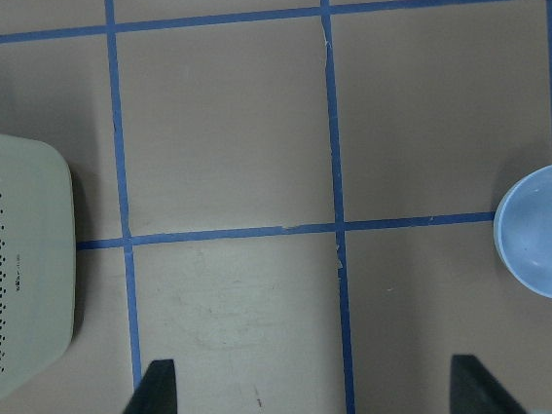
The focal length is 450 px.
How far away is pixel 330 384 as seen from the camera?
0.513 meters

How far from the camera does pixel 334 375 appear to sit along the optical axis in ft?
1.680

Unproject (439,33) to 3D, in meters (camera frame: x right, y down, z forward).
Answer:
(0.179, -0.190, 0.494)

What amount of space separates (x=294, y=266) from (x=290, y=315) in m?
0.056

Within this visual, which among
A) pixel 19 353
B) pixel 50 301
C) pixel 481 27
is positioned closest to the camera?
pixel 19 353

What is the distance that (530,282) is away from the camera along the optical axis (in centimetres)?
45.4

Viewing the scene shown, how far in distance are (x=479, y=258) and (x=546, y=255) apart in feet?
0.228

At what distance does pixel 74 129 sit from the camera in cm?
51.3

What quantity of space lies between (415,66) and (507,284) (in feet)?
0.860

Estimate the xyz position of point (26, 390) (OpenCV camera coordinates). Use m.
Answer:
(-0.291, 0.214, 0.526)

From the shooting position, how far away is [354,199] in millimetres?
504

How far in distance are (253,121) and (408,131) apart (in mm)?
172

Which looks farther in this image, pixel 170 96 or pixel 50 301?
pixel 170 96

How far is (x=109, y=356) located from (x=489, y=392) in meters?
0.487

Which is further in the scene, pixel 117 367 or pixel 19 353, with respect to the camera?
pixel 117 367

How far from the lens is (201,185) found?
0.510 m

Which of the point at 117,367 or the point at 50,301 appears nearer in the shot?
the point at 50,301

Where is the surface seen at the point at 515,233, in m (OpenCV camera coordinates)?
(0.262, 0.029, 0.493)

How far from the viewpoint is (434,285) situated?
1.654ft

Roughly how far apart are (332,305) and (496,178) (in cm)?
22.9

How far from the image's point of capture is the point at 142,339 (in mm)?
519

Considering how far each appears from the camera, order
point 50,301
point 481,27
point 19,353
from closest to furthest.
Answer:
point 19,353
point 50,301
point 481,27

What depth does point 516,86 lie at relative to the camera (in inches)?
19.40
